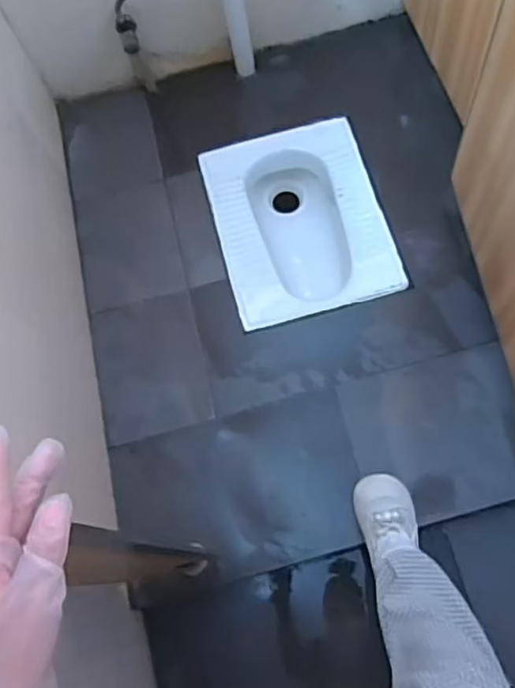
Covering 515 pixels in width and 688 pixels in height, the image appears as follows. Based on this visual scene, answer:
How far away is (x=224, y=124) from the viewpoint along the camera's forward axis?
1528 millimetres

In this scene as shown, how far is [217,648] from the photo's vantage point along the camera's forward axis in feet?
5.440

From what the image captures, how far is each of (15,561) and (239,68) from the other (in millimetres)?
1326

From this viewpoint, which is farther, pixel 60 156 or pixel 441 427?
pixel 60 156

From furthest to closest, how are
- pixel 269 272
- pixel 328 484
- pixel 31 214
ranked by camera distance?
1. pixel 269 272
2. pixel 328 484
3. pixel 31 214

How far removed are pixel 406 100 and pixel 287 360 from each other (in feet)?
2.716

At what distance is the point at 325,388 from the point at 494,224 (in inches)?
17.36

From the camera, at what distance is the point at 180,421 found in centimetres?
121.1

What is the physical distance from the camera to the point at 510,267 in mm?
1010

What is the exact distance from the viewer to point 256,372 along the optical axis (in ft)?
4.062

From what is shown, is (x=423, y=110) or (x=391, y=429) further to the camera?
(x=423, y=110)

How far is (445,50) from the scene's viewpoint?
1.257 m

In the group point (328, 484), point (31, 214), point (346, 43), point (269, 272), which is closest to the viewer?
point (31, 214)

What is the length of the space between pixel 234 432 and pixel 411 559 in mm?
399

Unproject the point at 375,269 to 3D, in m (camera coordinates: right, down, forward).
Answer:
(0.249, -0.157, 1.293)

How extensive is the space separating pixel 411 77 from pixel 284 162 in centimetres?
45.4

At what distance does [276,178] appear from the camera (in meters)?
1.508

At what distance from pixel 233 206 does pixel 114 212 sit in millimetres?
262

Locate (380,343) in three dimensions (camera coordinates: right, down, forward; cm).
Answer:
(24.8, -0.1, 124.6)

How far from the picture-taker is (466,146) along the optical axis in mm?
1115

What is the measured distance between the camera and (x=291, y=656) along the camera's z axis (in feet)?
6.547

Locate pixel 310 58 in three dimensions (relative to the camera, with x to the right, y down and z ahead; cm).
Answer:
(13.0, -70.5, 149.6)
